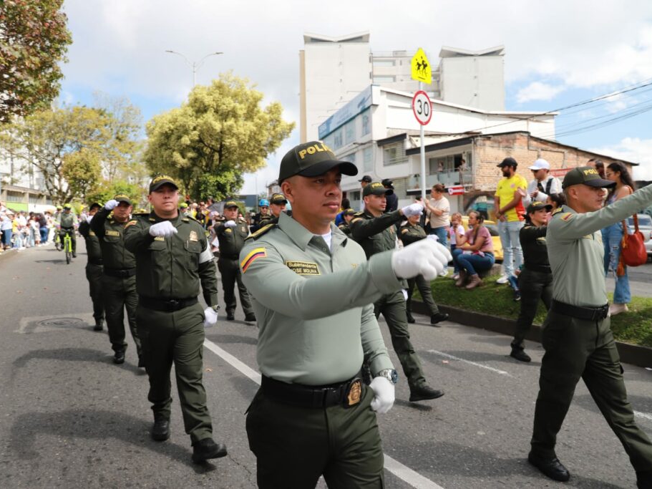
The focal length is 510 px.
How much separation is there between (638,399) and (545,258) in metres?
1.92

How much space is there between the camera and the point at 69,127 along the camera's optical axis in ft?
134

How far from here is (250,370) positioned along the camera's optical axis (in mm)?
5870

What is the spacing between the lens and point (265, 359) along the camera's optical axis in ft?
6.65

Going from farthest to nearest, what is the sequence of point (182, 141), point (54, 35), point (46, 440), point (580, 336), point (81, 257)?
point (182, 141)
point (81, 257)
point (54, 35)
point (46, 440)
point (580, 336)

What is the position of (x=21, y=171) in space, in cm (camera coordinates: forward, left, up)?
(4091, 2464, 592)

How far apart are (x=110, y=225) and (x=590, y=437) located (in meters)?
5.80

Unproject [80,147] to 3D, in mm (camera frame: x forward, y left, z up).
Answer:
(41688, 20215, 7958)

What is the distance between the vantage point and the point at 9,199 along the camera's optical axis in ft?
205

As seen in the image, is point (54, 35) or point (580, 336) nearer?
point (580, 336)

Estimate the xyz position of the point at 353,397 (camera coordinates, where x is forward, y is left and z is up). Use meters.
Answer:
(2.03, -0.11, -0.61)

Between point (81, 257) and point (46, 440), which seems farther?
point (81, 257)

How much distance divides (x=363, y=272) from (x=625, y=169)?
6323mm

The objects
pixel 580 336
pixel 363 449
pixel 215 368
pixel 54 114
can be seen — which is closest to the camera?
pixel 363 449

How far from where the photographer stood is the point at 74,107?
4103cm

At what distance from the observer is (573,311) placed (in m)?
3.49

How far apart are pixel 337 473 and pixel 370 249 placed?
13.0 ft

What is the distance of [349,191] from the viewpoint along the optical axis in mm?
55188

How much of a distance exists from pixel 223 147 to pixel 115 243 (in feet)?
87.4

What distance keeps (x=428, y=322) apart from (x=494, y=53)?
75.3 metres

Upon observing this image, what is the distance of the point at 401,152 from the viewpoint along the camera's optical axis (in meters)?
43.1

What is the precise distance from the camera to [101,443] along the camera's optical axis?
13.2ft
